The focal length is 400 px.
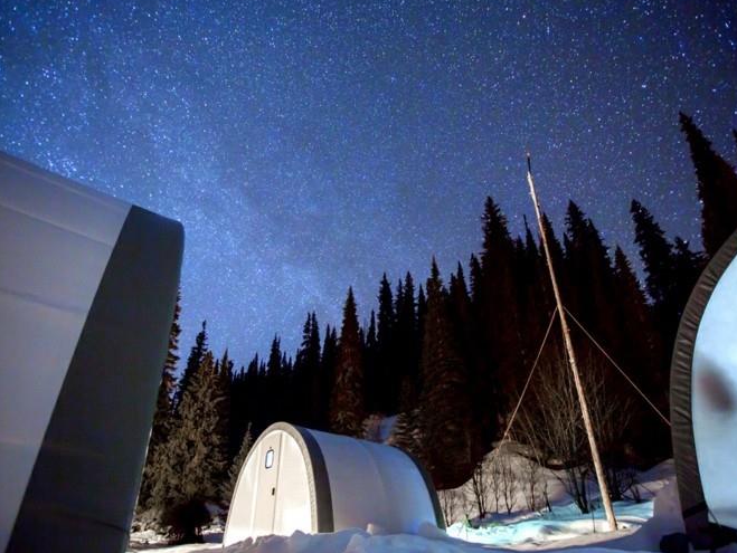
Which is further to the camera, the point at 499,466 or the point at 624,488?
the point at 499,466

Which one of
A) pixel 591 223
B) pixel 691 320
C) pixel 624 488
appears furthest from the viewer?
pixel 591 223

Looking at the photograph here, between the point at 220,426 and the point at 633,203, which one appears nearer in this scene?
the point at 220,426

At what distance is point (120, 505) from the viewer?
2057 millimetres

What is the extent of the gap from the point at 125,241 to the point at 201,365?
882 inches

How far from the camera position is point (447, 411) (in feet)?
88.1

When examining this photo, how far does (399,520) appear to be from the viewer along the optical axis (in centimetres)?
864

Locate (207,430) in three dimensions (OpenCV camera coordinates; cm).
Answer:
(-835, 802, 2075)

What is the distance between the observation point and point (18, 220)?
2358mm

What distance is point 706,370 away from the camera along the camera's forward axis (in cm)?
366

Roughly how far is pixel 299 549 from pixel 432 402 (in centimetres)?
2579

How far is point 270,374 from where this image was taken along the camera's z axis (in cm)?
5980

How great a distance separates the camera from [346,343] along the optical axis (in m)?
37.9

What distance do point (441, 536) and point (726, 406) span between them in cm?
350

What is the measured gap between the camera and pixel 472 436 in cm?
2640

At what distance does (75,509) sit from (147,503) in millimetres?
20433

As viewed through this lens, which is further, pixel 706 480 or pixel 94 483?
pixel 706 480

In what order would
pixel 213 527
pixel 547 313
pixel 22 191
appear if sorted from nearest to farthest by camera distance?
1. pixel 22 191
2. pixel 213 527
3. pixel 547 313

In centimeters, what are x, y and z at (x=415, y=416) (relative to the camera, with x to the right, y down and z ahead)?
(384, 1141, 3247)

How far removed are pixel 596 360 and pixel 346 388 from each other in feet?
69.3

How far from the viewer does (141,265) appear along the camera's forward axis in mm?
2665

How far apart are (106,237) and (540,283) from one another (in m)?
39.5

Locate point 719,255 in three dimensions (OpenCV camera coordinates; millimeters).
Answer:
(3238, -194, 3648)
